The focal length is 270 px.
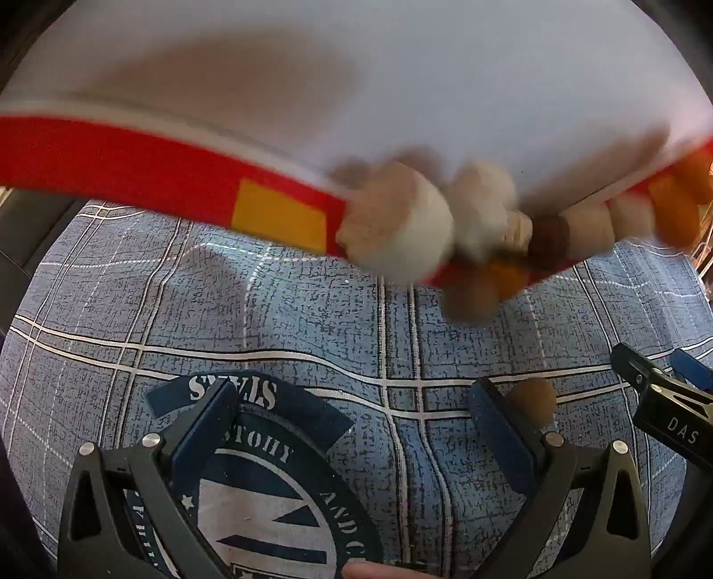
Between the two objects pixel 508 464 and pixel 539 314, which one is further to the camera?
pixel 539 314

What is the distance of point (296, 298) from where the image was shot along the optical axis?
132 mm

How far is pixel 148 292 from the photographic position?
0.441 feet

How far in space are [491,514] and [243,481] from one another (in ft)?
0.322

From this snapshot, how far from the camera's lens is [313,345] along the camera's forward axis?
0.116 m

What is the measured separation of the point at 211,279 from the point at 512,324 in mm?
161

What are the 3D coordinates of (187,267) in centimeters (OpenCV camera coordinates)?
(-10.0, -2.1, 14.4)

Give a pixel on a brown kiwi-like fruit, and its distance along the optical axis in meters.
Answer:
[533, 401], 0.082 meters

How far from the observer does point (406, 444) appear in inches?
3.70

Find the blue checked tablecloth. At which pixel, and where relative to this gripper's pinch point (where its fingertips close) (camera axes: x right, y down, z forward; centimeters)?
(312, 321), offset (-1.8, -2.6, -0.6)

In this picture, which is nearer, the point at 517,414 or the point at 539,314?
the point at 517,414

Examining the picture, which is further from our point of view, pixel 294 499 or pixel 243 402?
pixel 243 402

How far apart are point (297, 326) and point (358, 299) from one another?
0.032 metres

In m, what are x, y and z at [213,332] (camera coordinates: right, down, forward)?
(-0.068, 0.015, 0.121)

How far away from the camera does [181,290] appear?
13.6cm

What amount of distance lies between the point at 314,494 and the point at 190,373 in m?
0.077

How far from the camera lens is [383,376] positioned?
0.110m

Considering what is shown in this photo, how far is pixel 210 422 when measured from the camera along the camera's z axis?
0.258 ft

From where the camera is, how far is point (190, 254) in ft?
0.481
